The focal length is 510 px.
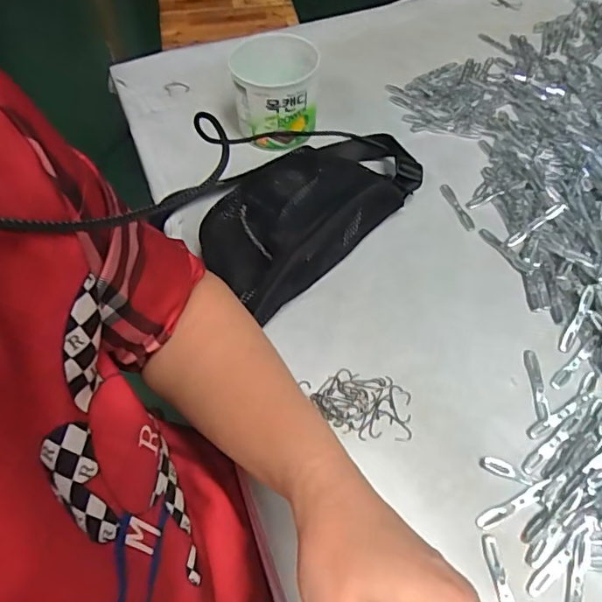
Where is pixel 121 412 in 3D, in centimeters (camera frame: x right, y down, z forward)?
(-9.5, 5.9, 27.2)

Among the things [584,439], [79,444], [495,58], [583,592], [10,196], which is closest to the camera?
[10,196]

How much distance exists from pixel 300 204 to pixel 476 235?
0.647ft

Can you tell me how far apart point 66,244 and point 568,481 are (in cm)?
38.5

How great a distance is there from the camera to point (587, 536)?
374 millimetres

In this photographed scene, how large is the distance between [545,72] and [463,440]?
54.4cm

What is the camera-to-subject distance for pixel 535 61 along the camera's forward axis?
0.712 metres

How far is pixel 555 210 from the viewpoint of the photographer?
529 millimetres

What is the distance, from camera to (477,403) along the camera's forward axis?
0.433m

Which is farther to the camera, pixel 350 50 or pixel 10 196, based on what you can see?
pixel 350 50

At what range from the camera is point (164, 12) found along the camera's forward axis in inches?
43.19

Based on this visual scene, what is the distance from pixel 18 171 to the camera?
0.201m

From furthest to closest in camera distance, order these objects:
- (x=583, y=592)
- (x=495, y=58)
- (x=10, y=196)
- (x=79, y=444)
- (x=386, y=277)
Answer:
(x=495, y=58) → (x=386, y=277) → (x=583, y=592) → (x=79, y=444) → (x=10, y=196)

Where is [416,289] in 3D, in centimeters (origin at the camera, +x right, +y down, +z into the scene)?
(11.3, -1.2, 50.3)

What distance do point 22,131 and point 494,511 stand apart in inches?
15.27

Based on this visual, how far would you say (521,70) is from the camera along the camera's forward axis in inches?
27.30

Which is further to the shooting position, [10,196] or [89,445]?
[89,445]

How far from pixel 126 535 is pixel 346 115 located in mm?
577

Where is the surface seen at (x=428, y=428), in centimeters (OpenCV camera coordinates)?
(10.5, 10.5, 42.4)

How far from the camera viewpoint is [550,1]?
31.90 inches

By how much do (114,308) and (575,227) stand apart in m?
0.453

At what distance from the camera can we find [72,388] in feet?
0.813

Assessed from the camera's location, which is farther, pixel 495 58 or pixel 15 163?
pixel 495 58
